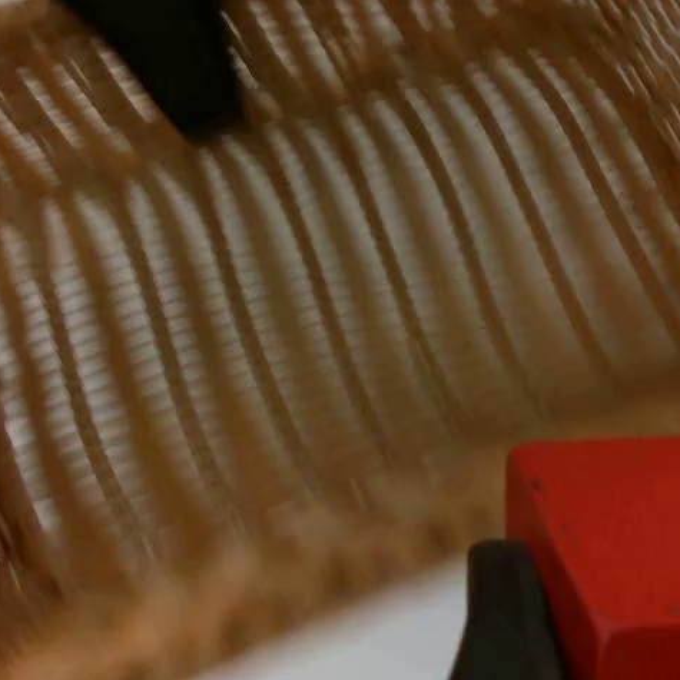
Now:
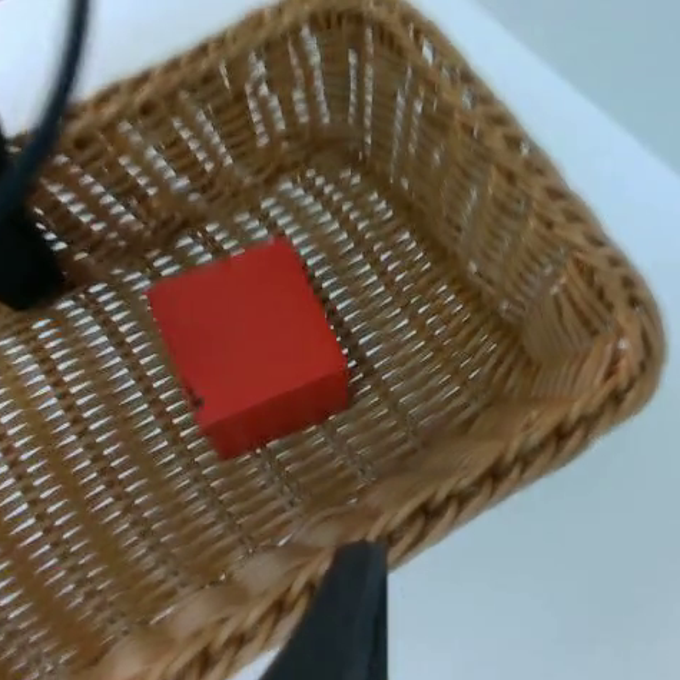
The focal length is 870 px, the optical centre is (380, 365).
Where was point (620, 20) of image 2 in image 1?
out of view
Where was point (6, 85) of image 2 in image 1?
out of view
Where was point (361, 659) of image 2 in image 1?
on the gripper
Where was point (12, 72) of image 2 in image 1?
out of view
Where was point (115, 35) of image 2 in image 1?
out of view
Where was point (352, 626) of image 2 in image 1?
on the gripper
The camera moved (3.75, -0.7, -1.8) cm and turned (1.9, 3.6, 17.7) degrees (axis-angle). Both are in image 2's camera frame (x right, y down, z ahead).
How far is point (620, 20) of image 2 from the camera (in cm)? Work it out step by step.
Match in image 1: out of view, so can't triangulate
Depth by eye ~ 59.9 cm
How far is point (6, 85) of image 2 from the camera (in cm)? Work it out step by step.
Match in image 1: out of view, so can't triangulate
Depth by eye ~ 65.3 cm
